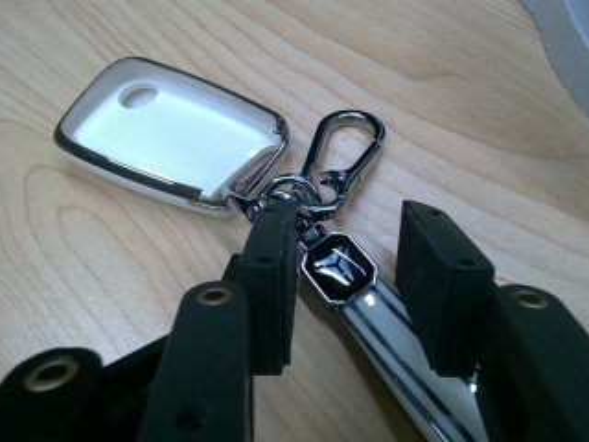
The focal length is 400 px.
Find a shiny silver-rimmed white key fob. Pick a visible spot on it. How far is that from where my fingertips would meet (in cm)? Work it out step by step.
Where the fingertips would meet: at (347, 251), depth ≈ 11.2 cm
Shiny silver-rimmed white key fob: at (170, 139), depth ≈ 12.3 cm
Ahead = object depth - fingertip depth = 12.3 - 11.2 = 1.1 cm
Right of the fingertips ≈ -5.4 cm
Down from the fingertips ≈ -3.4 cm
Distance = sqrt(ahead^2 + right^2 + down^2) = sqrt(1.1^2 + (-5.4)^2 + (-3.4)^2) = 6.5 cm
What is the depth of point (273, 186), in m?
0.118
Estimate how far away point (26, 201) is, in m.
0.126
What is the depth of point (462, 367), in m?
0.077
